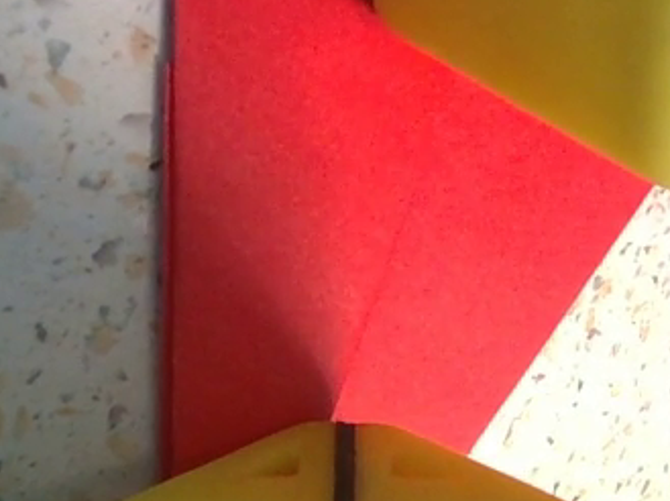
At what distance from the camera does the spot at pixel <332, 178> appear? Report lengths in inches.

around 3.4 in

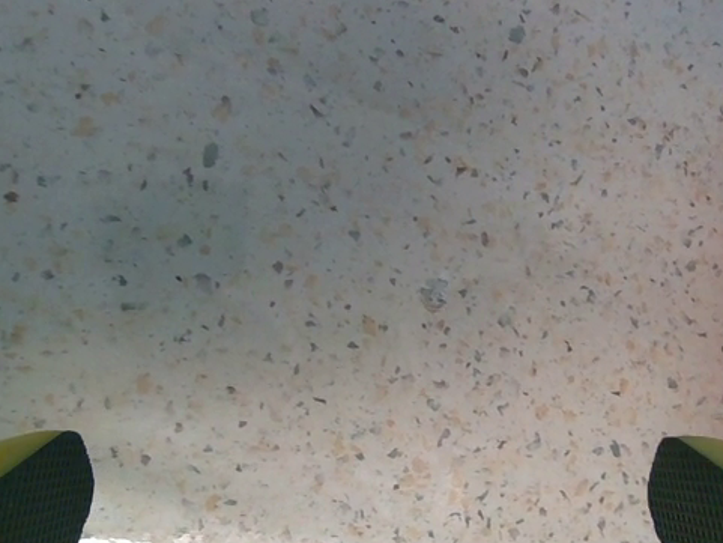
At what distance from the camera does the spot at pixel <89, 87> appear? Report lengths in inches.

around 4.8 in

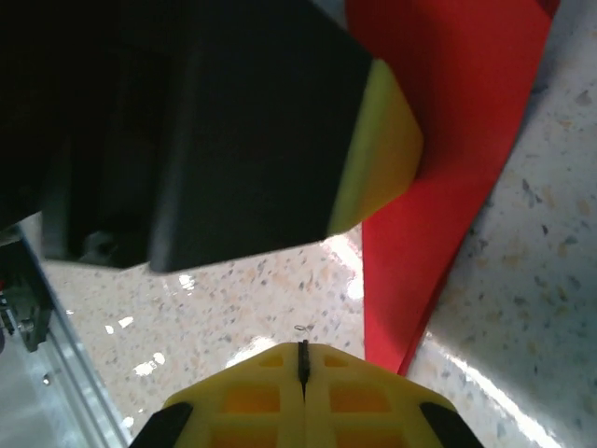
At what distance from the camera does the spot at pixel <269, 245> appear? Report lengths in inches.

around 2.8 in

